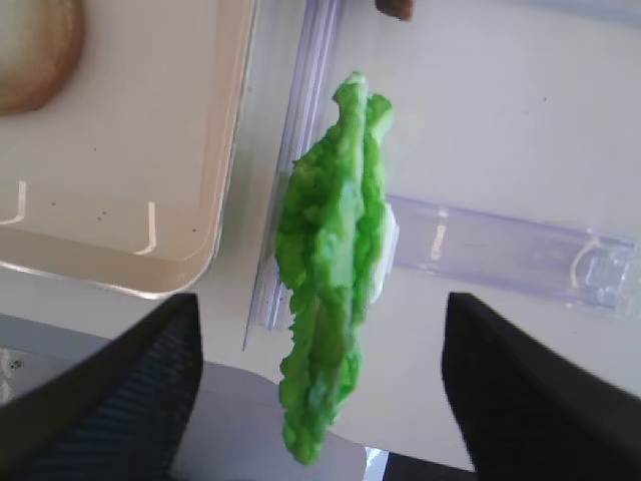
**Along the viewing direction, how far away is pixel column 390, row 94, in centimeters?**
22.5 cm

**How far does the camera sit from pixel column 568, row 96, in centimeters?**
21.8 cm

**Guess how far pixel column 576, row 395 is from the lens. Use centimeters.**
7.2 cm

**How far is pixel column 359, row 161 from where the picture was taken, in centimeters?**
11.4 cm

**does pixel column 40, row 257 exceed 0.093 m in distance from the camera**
yes

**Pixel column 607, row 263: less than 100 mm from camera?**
no

